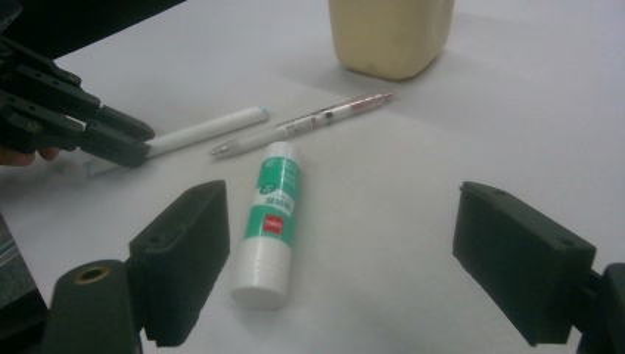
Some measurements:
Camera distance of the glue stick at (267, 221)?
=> 16 cm
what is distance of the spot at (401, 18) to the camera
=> 22 cm
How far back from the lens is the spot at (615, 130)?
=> 20 cm
